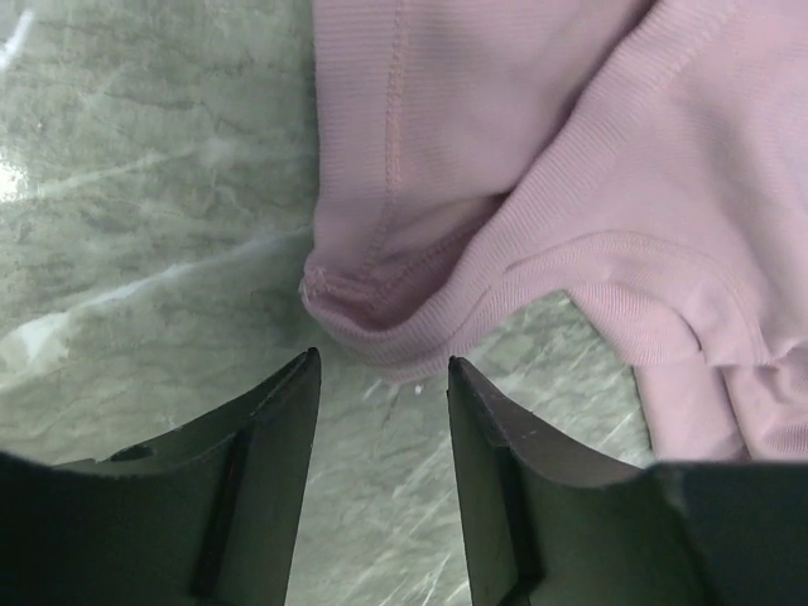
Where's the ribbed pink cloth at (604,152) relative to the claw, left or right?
Right.
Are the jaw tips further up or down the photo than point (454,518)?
Up.
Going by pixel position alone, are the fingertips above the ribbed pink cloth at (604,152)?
No.
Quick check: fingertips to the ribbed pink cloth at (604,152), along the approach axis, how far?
48 mm.
